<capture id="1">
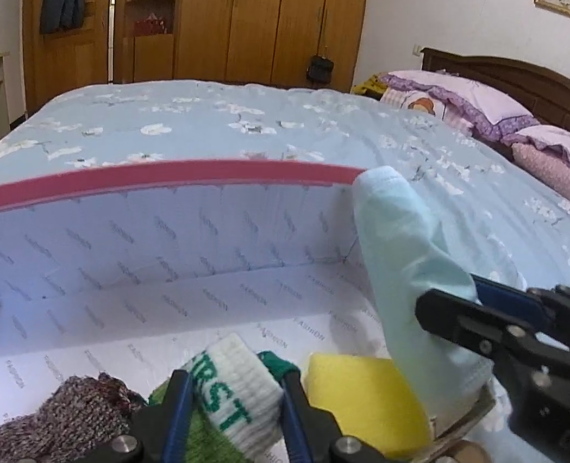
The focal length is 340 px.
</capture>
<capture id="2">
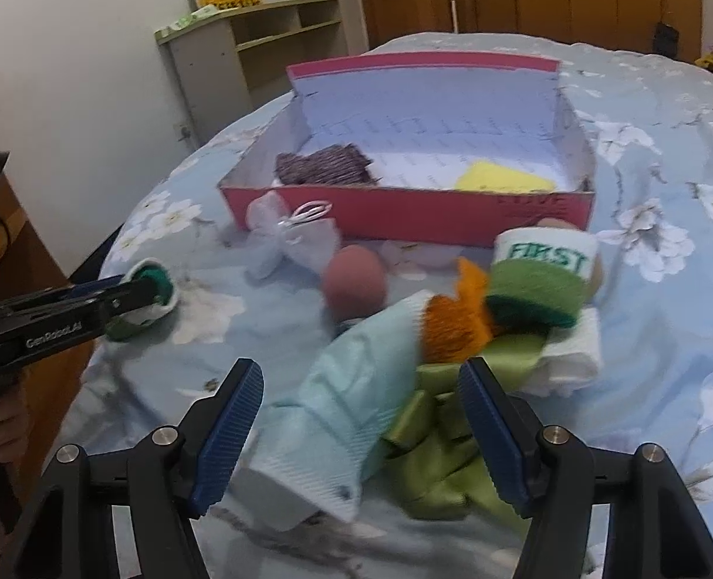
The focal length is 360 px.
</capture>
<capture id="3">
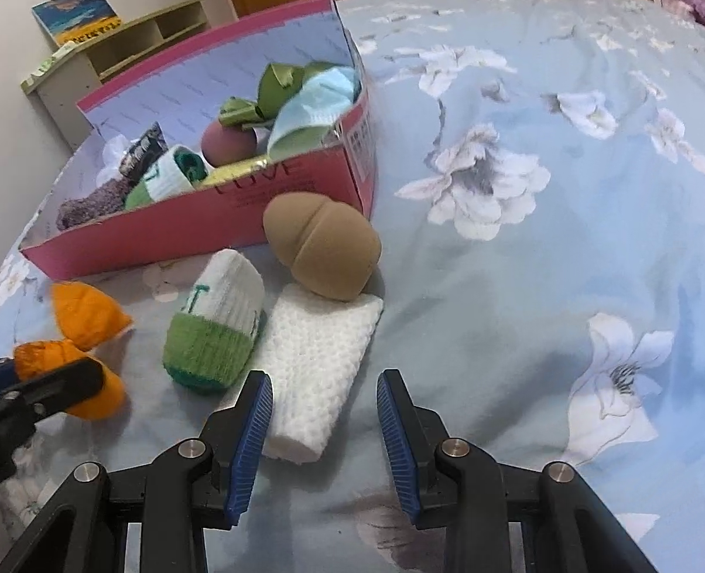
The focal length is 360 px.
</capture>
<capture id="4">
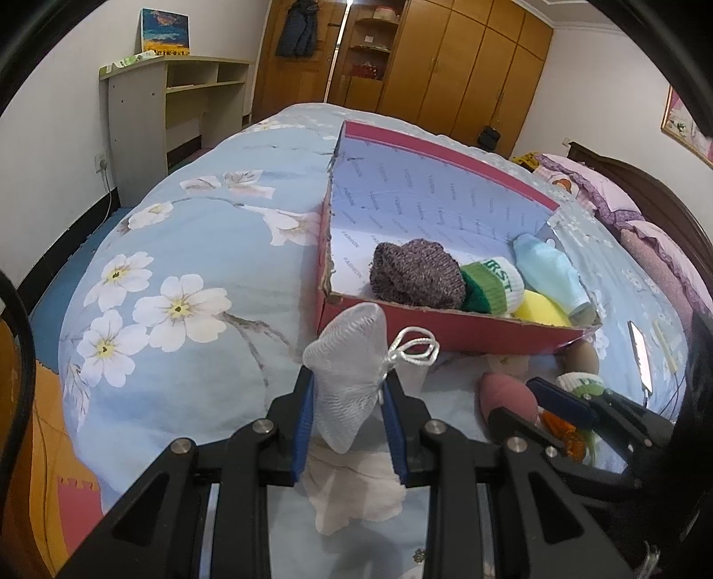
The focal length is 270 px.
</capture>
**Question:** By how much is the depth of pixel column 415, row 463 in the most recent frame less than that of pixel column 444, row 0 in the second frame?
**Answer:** 89.5 inches

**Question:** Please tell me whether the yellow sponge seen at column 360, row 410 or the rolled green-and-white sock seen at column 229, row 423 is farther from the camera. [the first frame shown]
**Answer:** the yellow sponge

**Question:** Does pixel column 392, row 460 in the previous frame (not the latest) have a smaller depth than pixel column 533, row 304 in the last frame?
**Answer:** yes

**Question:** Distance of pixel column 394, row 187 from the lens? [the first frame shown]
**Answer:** about 6.8 inches

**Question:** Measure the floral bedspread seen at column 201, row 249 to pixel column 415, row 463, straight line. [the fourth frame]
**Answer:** about 8.0 inches

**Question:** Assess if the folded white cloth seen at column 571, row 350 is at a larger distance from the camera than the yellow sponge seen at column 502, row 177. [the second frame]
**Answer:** no

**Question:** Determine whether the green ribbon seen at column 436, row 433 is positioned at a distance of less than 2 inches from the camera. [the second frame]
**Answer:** no

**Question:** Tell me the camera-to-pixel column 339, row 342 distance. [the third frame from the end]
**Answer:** about 6.2 inches

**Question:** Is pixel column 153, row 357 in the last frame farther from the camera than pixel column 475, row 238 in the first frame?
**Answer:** no

